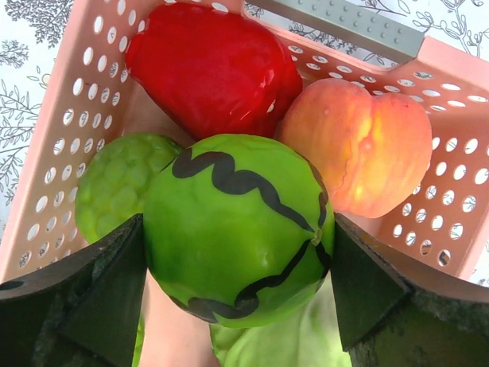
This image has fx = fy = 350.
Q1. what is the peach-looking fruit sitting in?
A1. it's sitting in a pink plastic basket with holes in its sides.

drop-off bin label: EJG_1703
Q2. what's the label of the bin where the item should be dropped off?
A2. the drop-off bin label is EJG_1703.

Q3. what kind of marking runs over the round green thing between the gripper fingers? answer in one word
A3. stripes

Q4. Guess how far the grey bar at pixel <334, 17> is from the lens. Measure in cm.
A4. 14.5cm.

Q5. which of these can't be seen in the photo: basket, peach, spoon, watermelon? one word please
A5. spoon

